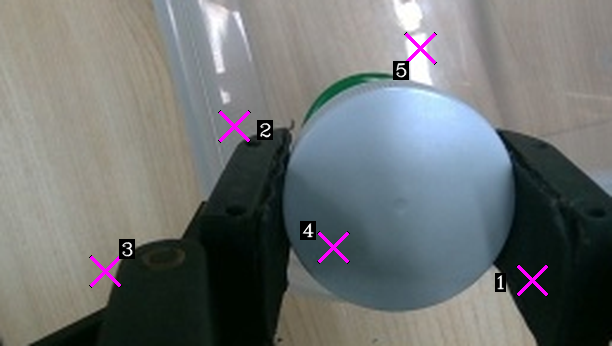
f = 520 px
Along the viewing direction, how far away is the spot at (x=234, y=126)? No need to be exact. Measured from the camera, the spot at (x=234, y=126) is 0.22 m away.
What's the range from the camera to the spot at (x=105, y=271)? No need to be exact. The picture puts the spot at (x=105, y=271) at a depth of 0.23 m.
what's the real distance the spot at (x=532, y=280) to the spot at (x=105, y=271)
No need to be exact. Taking depth into account, the spot at (x=532, y=280) and the spot at (x=105, y=271) are 0.20 m apart.
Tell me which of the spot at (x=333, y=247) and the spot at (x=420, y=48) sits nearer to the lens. When the spot at (x=333, y=247) and the spot at (x=420, y=48) are compared by distance to the camera, the closer is the spot at (x=333, y=247).
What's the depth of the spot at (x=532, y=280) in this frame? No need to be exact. In camera coordinates, the spot at (x=532, y=280) has a depth of 0.08 m.
